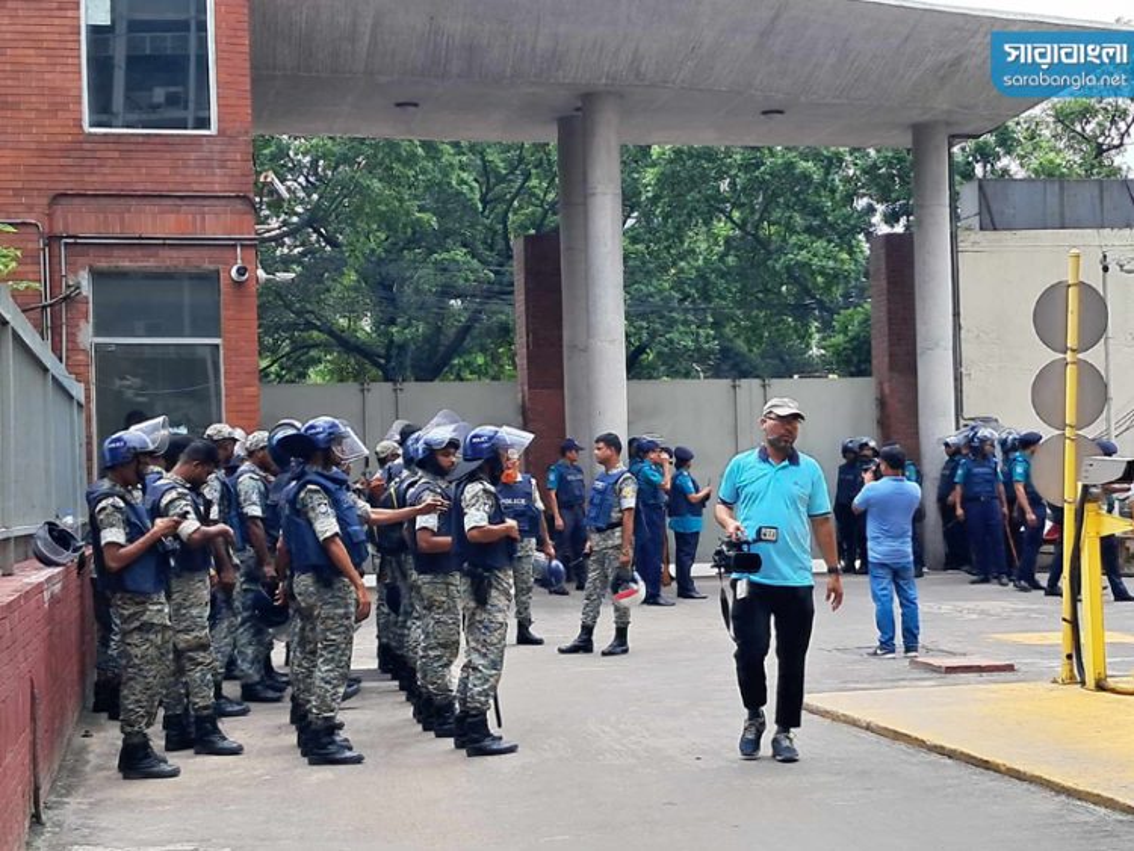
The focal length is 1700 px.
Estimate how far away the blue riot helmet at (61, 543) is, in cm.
983.2
